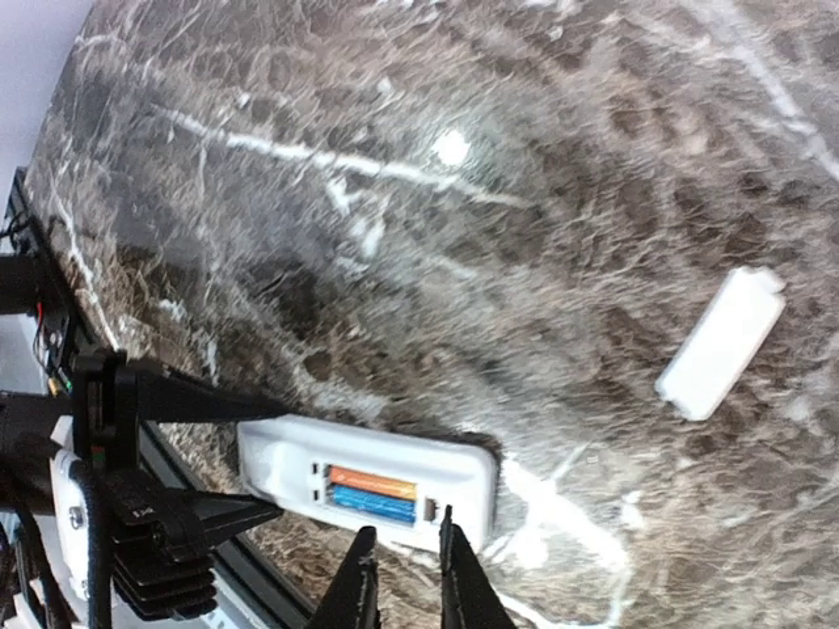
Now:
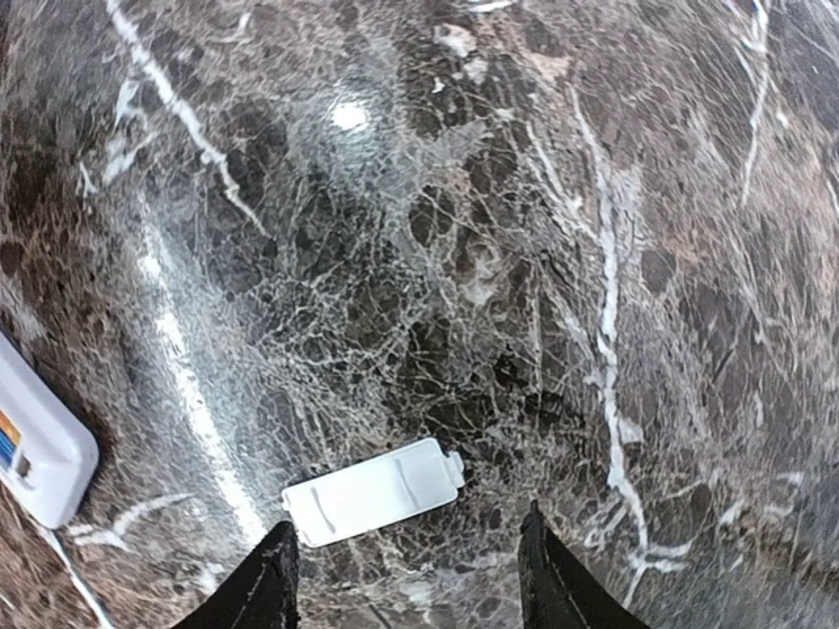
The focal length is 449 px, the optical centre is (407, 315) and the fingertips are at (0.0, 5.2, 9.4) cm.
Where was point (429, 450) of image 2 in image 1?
[742, 278]
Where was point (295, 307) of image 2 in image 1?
[588, 238]
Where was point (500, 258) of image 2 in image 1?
[692, 112]
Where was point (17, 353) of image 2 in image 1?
[371, 430]
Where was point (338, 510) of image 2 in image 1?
[706, 372]
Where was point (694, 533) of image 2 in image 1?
out of view
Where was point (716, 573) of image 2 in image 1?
out of view
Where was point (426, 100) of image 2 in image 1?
[558, 46]
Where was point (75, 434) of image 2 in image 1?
[467, 452]
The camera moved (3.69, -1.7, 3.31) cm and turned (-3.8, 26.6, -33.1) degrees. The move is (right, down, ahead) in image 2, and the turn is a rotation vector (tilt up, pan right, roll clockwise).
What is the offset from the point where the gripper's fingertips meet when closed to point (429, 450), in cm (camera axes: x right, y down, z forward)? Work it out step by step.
Same point in image 1: (742, 278)
Lens distortion: too large to triangulate
Depth ~ 13.9 cm
Right of the camera = (x - centre x) * depth / focal length = (429 - 407) * 13.9 / 449 = 0.7 cm
Down from the camera = (y - centre y) * depth / focal length = (450 - 315) * 13.9 / 449 = 4.2 cm
From the fingertips = (right, down, depth) - fingertips = (0.7, 4.2, 13.9) - (0.0, 5.2, 9.4) = (0.7, -1.0, 4.5) cm
Between the fingers? no
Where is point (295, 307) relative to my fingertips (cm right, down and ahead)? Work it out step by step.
Same point in image 1: (588, 238)
Lens distortion: too large to triangulate
Depth ~ 14.1 cm
Right of the camera = (x - centre x) * depth / focal length = (295 - 407) * 14.1 / 449 = -3.5 cm
Down from the camera = (y - centre y) * depth / focal length = (307 - 315) * 14.1 / 449 = -0.3 cm
From the fingertips = (right, down, depth) - fingertips = (-3.5, -0.3, 14.1) - (0.0, 5.2, 9.4) = (-3.5, -5.5, 4.7) cm
Between the fingers? no
